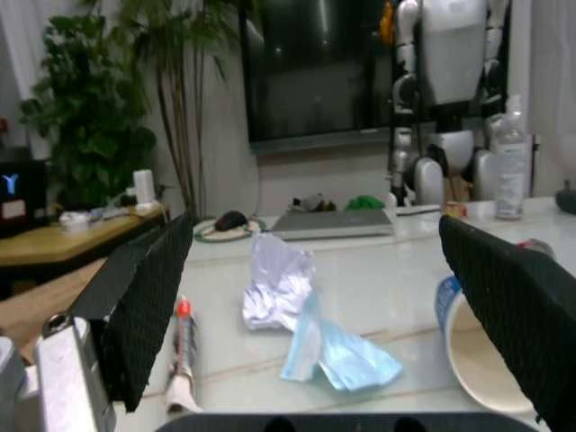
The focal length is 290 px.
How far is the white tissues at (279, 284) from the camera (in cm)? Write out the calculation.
Real span ~ 9.6 cm
Opposite edges: (250, 280), (311, 289)
Apparent span = sqrt((311 - 250)**2 + (289 - 280)**2) = 62 px
Distance = focal length * real span / apparent span = 290 * 9.6 / 62 = 44.9 cm
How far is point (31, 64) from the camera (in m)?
2.45
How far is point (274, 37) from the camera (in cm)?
231.4
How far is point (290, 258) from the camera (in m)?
0.48
